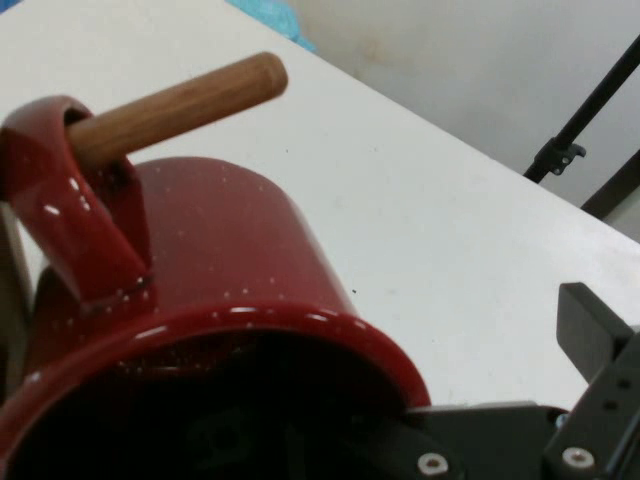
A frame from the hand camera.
The wooden peg lies at roughly 12.1cm from the camera.
Physically, the wooden peg is about 4.5cm in length.
